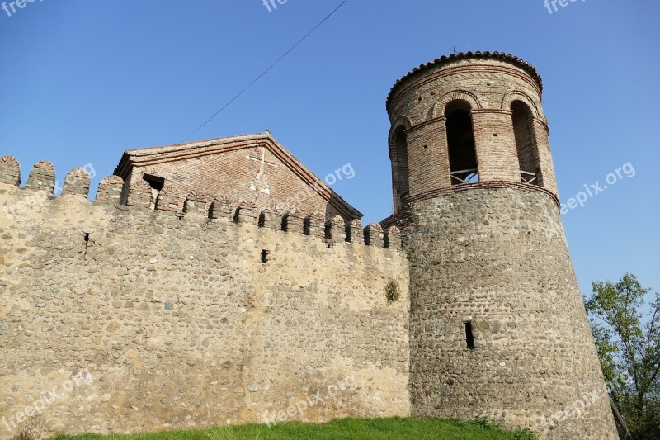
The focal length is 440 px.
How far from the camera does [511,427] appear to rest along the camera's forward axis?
8594 millimetres

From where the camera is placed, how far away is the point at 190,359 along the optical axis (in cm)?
823

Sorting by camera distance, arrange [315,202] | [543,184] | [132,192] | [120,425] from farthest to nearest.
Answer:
[315,202] > [543,184] > [132,192] > [120,425]

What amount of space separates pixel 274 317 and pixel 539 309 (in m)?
5.65

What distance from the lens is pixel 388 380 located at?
9.87 metres

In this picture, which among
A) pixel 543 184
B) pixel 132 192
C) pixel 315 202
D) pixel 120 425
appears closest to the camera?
pixel 120 425

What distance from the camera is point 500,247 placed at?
33.0 feet

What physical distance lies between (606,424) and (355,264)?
20.3 ft

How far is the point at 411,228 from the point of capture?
444 inches

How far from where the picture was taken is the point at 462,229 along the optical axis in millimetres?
10453

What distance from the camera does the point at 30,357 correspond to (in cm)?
709

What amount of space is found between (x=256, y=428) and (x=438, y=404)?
386 centimetres

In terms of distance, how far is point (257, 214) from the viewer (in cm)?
1130

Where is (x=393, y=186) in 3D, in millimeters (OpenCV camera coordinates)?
(1849, -991, 12992)

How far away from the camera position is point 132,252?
8.39 metres

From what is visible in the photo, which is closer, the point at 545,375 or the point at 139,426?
the point at 139,426

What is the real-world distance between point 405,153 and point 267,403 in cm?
815

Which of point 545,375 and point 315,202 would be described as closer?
point 545,375

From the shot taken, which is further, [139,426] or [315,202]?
[315,202]

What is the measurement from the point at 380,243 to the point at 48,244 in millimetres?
7047

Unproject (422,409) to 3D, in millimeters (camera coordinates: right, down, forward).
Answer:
(1997, 4082, 9539)

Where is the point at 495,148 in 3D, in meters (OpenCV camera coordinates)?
(4.20, -1.82, 11.25)

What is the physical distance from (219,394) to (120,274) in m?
2.87
